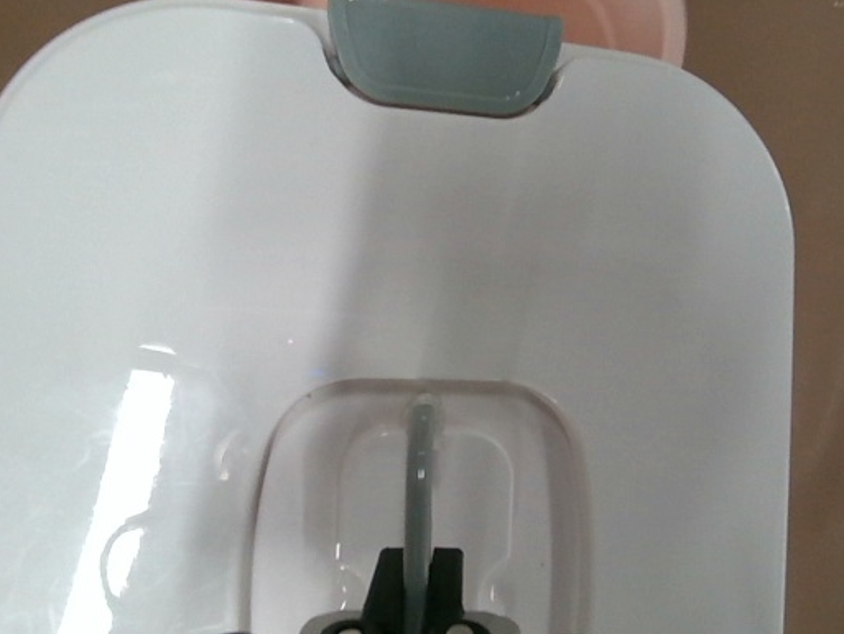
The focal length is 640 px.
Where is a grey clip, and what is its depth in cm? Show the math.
Location: (445, 61)
Opposite edges: (332, 41), (553, 73)
Size in the image = √((553 - 332)² + (73 - 41)²) = 223 px
Physical size ≈ 5.8 cm
Distance from the camera = focal length · physical size / size in the image = 640 · 5.8 / 223 = 16.6 cm
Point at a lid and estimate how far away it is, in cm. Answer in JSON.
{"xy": [158, 323], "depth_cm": 16.5}
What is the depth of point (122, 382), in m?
0.162
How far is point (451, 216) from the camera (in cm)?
17.7
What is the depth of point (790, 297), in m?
0.185
